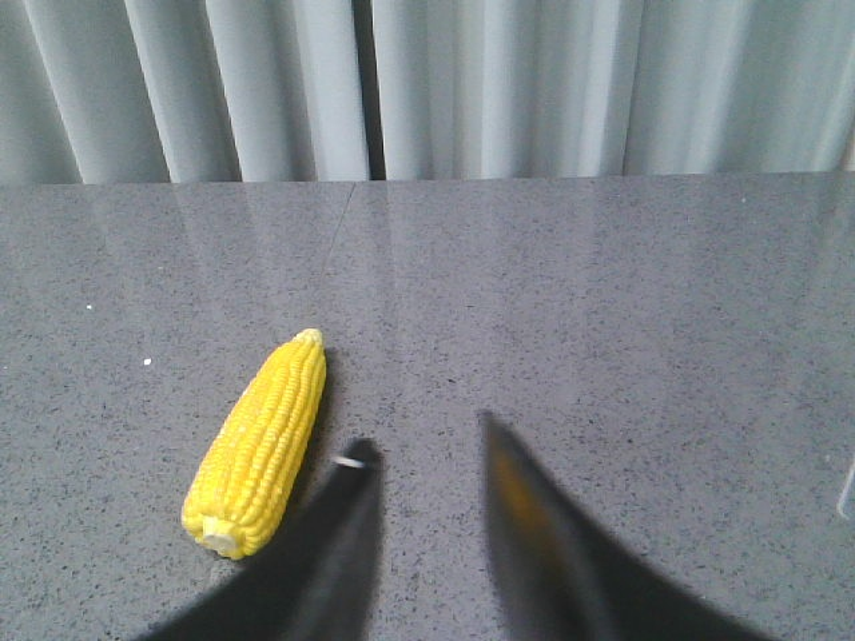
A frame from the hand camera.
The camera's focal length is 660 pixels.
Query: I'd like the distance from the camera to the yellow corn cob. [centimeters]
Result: Roughly 33.5 centimetres.
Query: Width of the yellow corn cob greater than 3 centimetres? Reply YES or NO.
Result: YES.
